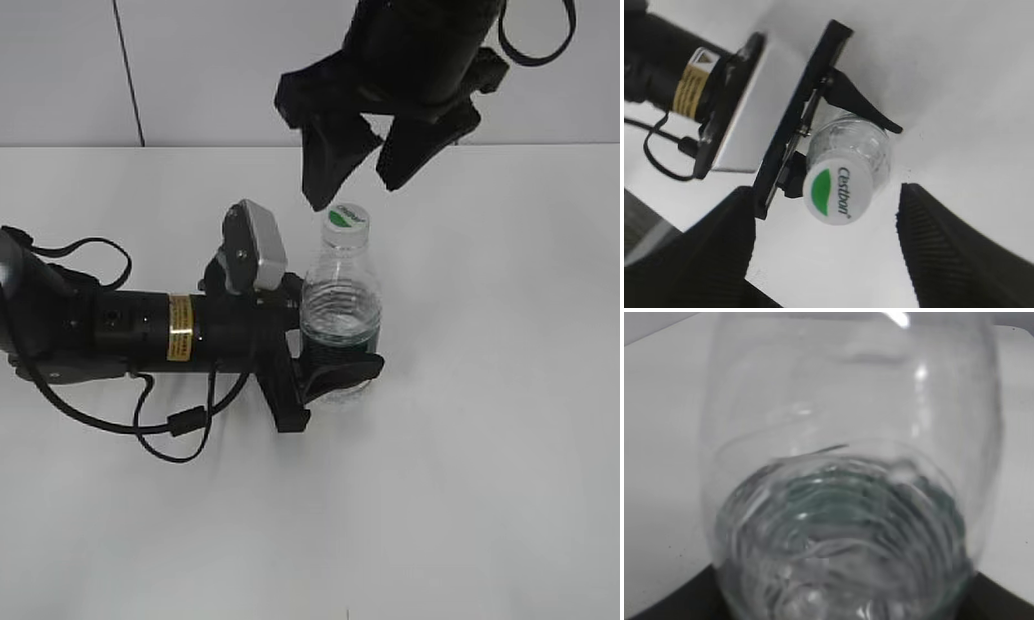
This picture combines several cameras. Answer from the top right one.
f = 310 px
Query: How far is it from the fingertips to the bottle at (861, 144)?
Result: About 0.08 metres.
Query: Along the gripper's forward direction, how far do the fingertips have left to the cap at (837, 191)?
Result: About 0.02 metres.
